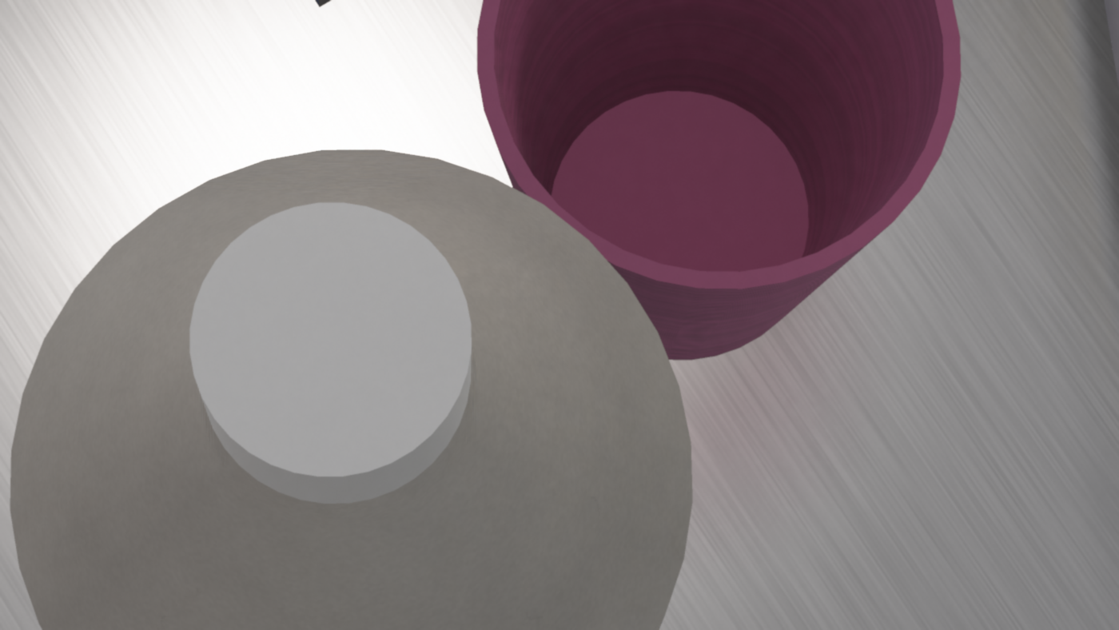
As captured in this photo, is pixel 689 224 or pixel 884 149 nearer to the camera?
pixel 884 149

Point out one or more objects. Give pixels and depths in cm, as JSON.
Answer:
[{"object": "bottle", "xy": [352, 416], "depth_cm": 35.8}]

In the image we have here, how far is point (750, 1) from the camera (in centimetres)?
64.5

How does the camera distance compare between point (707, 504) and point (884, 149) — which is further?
point (707, 504)

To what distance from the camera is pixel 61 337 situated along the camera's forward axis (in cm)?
43.4

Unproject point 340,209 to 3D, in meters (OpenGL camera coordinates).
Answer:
(-0.023, 0.011, -0.364)

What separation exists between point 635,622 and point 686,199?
264 millimetres

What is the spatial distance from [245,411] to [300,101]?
1.106ft

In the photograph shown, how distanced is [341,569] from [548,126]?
28.1 cm

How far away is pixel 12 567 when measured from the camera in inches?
26.24

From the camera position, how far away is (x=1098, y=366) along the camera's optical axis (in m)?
0.683

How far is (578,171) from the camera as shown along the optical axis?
0.685 meters

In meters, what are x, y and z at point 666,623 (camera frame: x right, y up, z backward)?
(0.021, -0.061, -0.668)

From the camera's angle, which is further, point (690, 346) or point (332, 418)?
point (690, 346)

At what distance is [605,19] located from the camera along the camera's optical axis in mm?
646

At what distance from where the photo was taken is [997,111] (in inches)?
27.34

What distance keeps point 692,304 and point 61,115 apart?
16.2 centimetres

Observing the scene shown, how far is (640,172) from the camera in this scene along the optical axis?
68.5 cm
